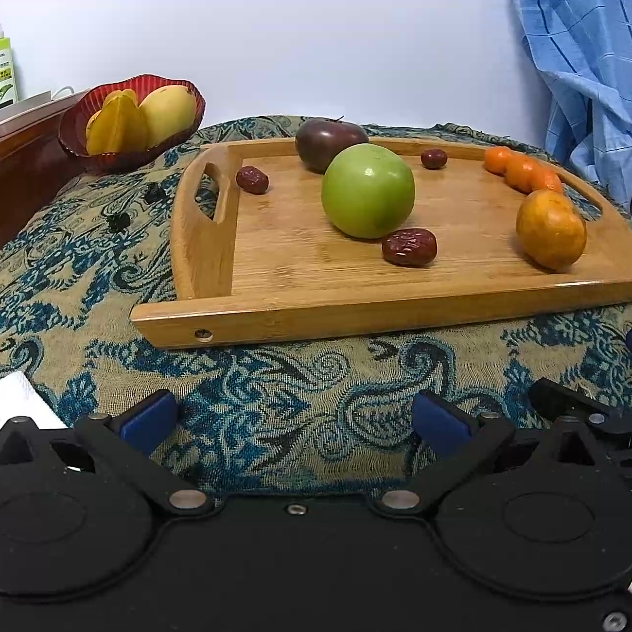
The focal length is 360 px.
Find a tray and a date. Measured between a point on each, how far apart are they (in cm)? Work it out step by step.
Tray: pixel (394, 310), depth ≈ 16.3 cm
Date: pixel (411, 246), depth ≈ 19.6 cm
Gap in the image plane ≈ 4.0 cm
Depth gap = 19.6 − 16.3 = 3.3 cm
Straight-line distance = √(gap in the image plane² + depth gap²) = √(4.0² + 3.3²) = 5.2 cm
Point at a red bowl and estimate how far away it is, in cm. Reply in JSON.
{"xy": [76, 137], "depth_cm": 40.1}
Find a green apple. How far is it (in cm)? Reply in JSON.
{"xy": [367, 191], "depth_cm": 19.6}
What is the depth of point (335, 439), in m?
0.14
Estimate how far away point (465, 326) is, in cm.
18.3
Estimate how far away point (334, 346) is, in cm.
17.4
